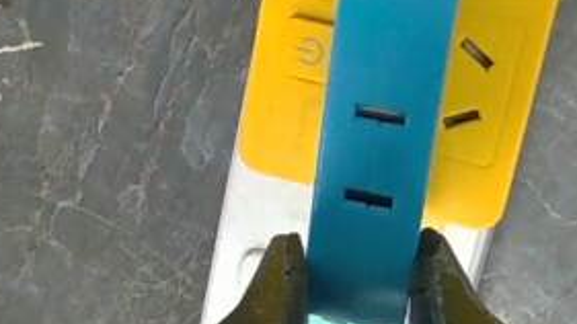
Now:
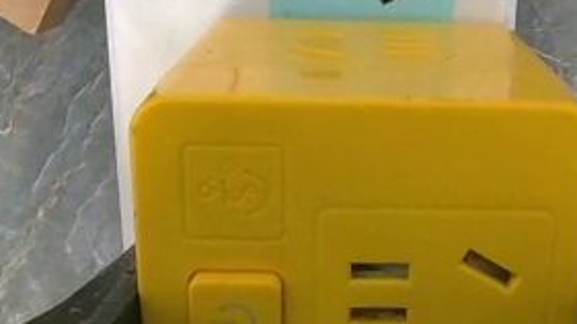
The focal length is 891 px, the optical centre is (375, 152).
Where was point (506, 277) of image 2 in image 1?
moved
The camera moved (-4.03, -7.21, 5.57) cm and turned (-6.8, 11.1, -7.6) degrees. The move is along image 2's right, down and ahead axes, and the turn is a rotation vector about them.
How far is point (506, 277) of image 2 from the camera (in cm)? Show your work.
Match in image 1: it moved, so can't triangulate
Depth: about 11.4 cm
